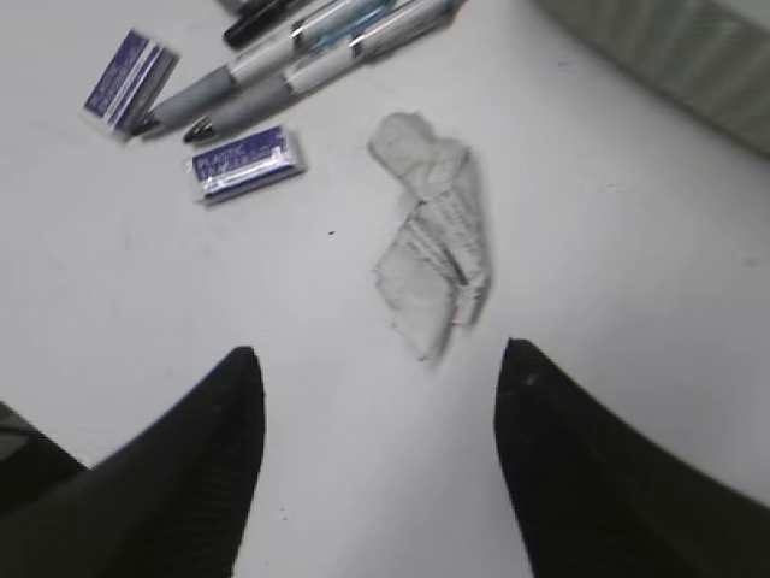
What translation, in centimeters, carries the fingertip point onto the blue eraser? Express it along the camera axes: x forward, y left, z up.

(13.0, 6.0, 6.9)

